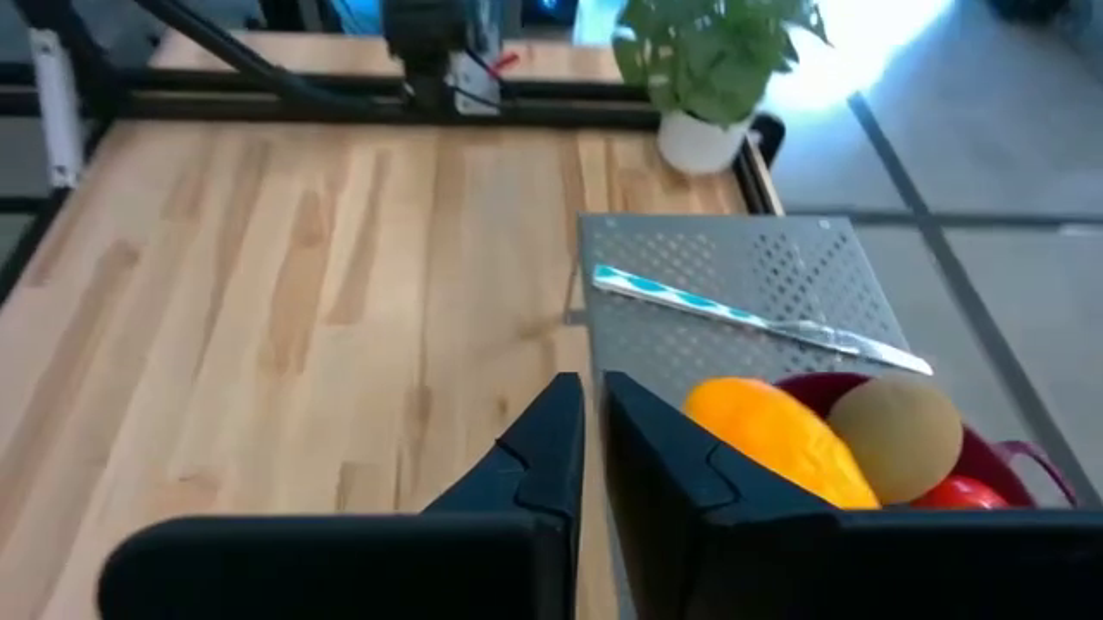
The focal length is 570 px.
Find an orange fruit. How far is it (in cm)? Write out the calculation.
Location: (755, 419)
Endpoints: (701, 384), (872, 490)
Span in pixels = sqrt((872 - 701)**2 + (490 - 384)**2) = 201 px
Physical span ~ 7.6 cm
Depth = focal length * physical span / span in pixels = 570 * 7.6 / 201 = 21.6 cm
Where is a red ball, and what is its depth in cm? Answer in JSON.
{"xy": [959, 491], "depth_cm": 24.5}
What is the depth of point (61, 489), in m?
0.41
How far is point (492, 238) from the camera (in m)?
0.58
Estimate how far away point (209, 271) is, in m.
0.53
